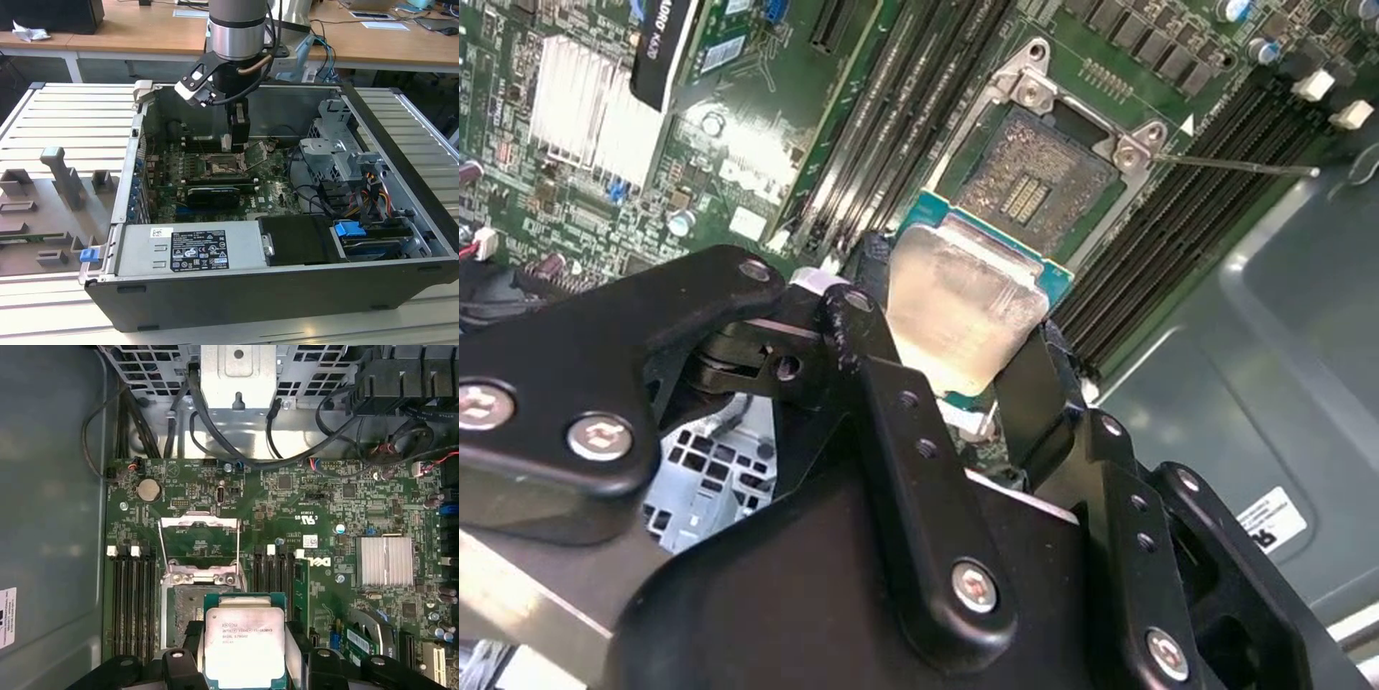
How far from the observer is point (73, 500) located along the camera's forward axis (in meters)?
0.211

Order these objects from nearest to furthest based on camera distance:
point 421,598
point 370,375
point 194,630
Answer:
point 194,630
point 370,375
point 421,598

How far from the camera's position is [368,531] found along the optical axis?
0.252 meters

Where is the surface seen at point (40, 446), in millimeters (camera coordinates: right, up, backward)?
(-113, 45, -170)

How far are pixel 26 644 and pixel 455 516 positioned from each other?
0.336 meters

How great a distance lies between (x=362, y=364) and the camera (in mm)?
205

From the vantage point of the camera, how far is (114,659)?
10.5cm

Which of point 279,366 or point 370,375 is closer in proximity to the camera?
point 370,375

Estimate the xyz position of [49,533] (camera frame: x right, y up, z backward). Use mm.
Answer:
(-115, -8, -181)

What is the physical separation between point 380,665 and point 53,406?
226mm

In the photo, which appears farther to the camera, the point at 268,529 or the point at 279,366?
the point at 268,529

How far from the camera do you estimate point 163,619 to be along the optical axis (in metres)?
0.250

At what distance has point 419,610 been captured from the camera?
0.249 meters

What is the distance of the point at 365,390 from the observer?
0.186 m

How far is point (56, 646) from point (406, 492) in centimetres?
30.6

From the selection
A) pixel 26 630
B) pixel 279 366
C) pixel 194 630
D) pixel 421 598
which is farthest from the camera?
pixel 421 598

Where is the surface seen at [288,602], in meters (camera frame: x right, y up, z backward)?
(0.054, -0.071, -0.248)

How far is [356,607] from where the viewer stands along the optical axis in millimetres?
250

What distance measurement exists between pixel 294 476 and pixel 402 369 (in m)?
0.110

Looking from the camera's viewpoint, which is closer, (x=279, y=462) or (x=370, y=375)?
(x=370, y=375)

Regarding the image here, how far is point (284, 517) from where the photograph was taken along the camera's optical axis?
25.6cm

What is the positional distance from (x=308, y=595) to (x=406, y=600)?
0.103 meters

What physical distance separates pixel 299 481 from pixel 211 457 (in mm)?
86
